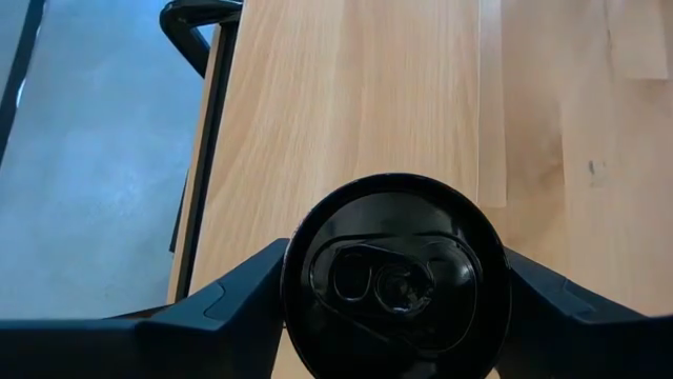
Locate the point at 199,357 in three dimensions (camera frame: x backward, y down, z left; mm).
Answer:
(-48, 23, 20)

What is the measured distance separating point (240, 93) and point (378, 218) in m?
0.22

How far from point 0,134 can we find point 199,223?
155.0cm

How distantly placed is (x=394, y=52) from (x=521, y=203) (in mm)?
161

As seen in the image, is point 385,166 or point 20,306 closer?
point 385,166

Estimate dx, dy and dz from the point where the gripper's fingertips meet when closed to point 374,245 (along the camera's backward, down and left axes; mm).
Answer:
(27, -6, 1)

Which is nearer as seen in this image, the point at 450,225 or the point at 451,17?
the point at 450,225

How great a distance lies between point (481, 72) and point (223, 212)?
0.26 meters

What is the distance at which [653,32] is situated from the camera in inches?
12.05

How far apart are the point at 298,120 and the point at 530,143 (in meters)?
0.20

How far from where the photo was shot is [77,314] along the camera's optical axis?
1104 mm

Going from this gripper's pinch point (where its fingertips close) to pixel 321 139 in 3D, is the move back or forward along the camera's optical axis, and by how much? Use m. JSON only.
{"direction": "forward", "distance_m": 0.147}

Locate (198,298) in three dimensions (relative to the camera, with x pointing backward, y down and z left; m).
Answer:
(-0.066, 0.020, 0.028)

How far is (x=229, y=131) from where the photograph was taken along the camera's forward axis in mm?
262

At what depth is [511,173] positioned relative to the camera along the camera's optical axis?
28.7 centimetres

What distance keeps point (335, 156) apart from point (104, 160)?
1279 millimetres

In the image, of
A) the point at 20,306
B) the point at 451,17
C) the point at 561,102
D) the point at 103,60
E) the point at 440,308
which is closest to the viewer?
the point at 440,308

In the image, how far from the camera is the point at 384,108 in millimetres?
259

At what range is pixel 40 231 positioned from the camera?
1171 millimetres

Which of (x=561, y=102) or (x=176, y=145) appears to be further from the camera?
(x=176, y=145)

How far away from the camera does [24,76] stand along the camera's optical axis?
52.10 inches

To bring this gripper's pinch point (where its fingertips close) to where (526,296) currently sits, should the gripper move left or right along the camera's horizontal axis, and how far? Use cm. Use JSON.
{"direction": "right", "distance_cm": 2.9}

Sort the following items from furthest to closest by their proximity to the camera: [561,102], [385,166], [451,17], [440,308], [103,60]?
[103,60]
[561,102]
[451,17]
[385,166]
[440,308]

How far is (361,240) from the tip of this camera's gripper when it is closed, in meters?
0.03

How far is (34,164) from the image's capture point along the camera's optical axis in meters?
1.23

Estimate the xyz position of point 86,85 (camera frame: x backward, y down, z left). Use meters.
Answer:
(-1.288, -0.411, 0.967)

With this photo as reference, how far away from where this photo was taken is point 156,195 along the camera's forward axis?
1170 mm
